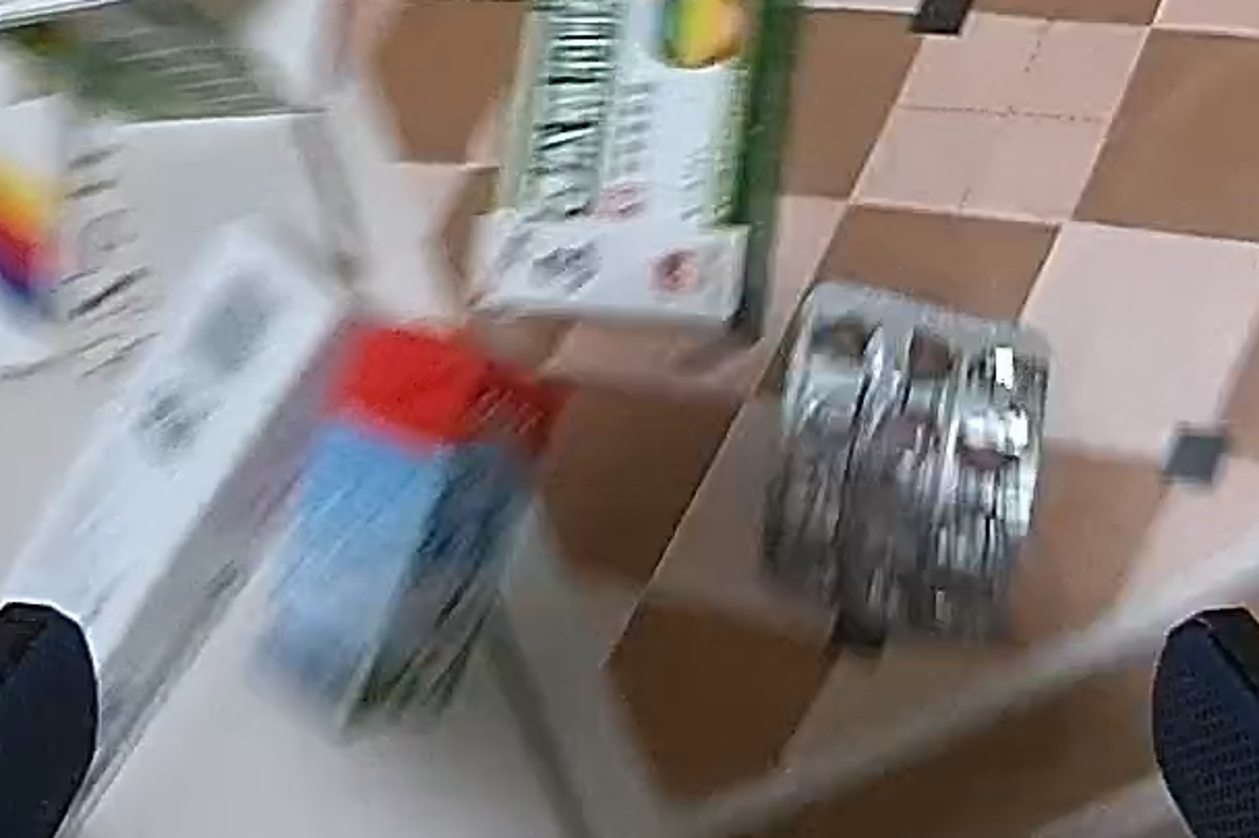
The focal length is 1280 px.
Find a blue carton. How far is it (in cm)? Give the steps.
Pixel: (406, 543)
Edge pixels: (331, 717), (469, 345)
Size in pixels = √((469 - 331)² + (717 - 345)²) = 397 px
Actual size ≈ 8.9 cm
Depth = focal length · actual size / size in pixels = 1280 · 8.9 / 397 = 28.7 cm
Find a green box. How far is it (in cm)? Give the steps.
Pixel: (642, 133)
Edge pixels: (506, 106), (786, 141)
Size in pixels = √((786 - 506)² + (141 - 106)²) = 282 px
Actual size ≈ 6.8 cm
Depth = focal length · actual size / size in pixels = 1280 · 6.8 / 282 = 30.9 cm
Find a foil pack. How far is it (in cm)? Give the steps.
Pixel: (899, 464)
Edge pixels: (881, 648), (925, 303)
Size in pixels = √((925 - 881)² + (648 - 303)²) = 348 px
Actual size ≈ 7.7 cm
Depth = focal length · actual size / size in pixels = 1280 · 7.7 / 348 = 28.3 cm
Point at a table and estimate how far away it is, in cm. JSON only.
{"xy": [1069, 5], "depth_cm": 28.2}
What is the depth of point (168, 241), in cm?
36.5
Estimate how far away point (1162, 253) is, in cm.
26.2
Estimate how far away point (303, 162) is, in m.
0.352
